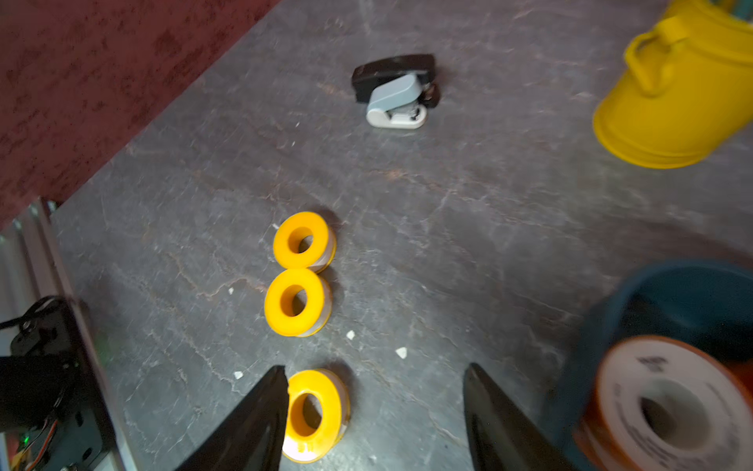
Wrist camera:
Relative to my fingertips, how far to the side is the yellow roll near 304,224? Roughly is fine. Left by 70 millimetres.
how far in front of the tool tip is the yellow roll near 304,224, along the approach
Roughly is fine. 179 millimetres.
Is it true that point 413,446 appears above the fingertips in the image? No.
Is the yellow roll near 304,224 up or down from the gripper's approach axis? Down.
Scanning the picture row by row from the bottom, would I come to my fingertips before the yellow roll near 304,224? Yes.
